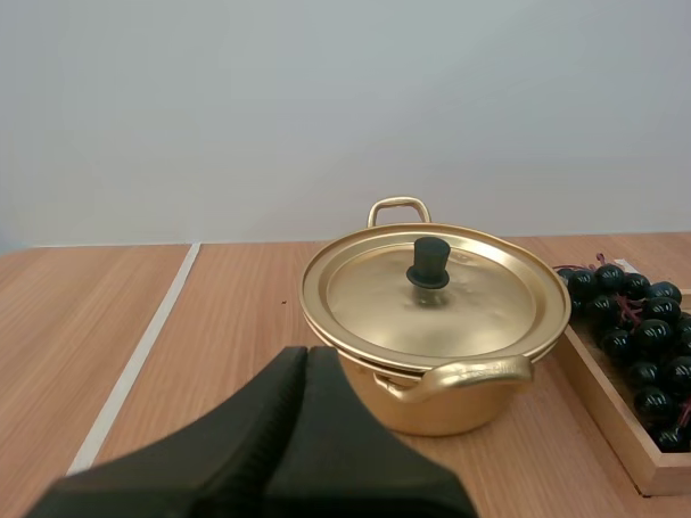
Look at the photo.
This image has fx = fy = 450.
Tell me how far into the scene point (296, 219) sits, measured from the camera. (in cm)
roughly 48.0 centimetres
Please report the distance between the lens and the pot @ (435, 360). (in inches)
roughly 8.5 inches
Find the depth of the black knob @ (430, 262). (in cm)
roughly 27.0 centimetres
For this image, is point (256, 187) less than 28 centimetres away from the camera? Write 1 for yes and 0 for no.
0
